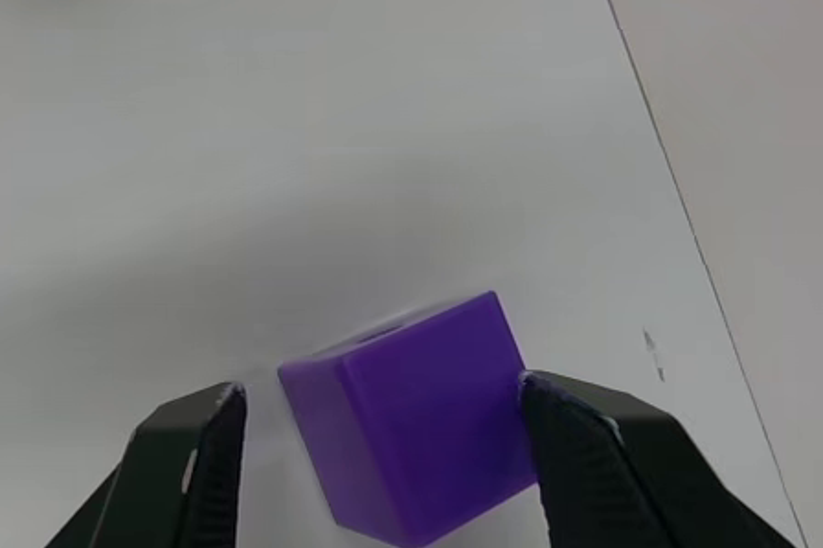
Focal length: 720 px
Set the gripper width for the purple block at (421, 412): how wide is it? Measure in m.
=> About 0.035 metres, judging by the image.
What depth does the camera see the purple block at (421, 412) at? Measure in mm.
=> 100 millimetres or so.
